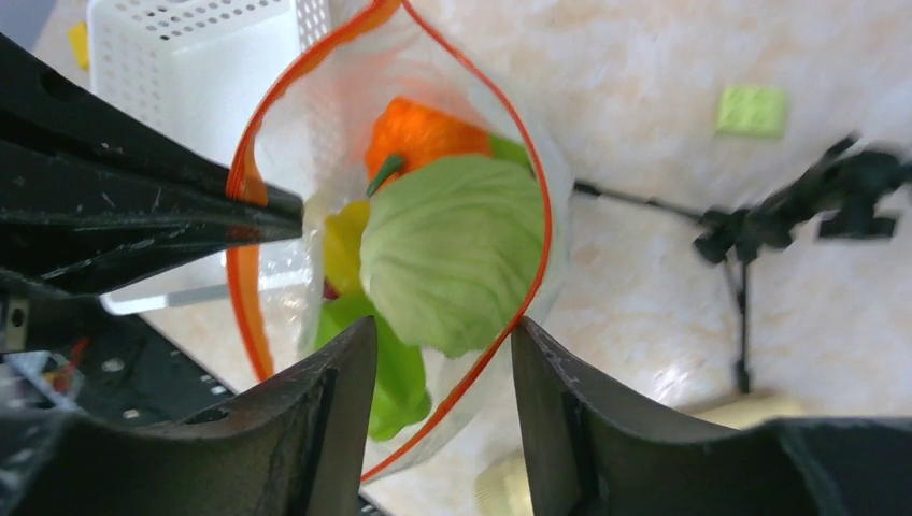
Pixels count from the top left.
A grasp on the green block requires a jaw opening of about 0.05 m.
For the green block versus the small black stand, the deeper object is the green block.
